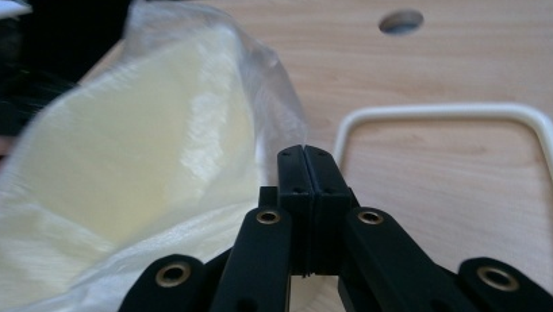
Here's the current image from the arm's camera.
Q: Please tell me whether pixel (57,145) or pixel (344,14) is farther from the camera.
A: pixel (344,14)
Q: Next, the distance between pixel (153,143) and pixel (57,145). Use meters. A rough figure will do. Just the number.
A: 0.07
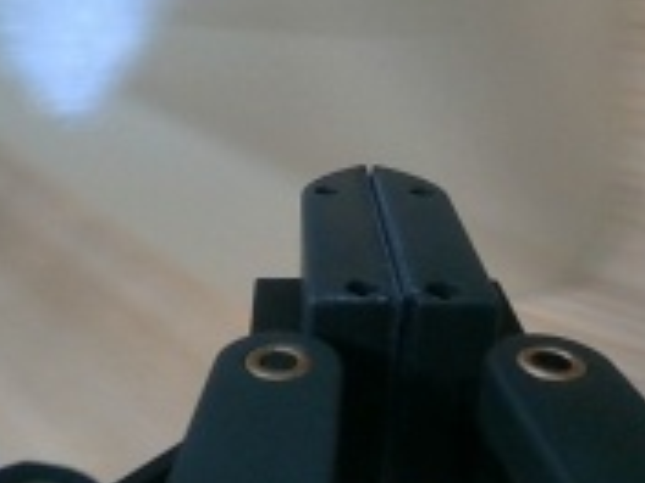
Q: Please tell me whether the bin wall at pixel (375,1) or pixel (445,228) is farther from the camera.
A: bin wall at pixel (375,1)
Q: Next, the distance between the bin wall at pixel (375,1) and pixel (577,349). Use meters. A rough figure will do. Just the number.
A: 0.09
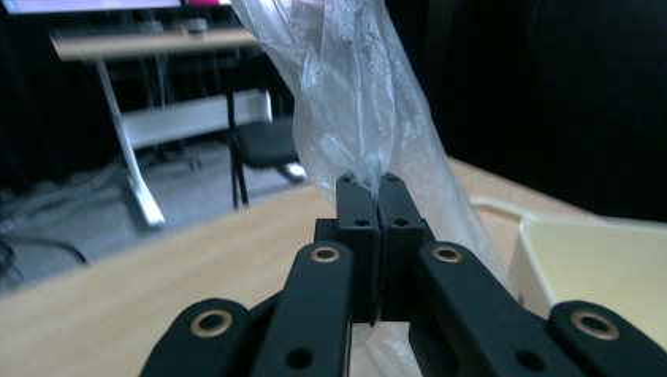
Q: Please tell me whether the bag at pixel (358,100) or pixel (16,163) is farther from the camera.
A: pixel (16,163)
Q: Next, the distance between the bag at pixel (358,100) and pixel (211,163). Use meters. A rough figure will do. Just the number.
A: 2.07
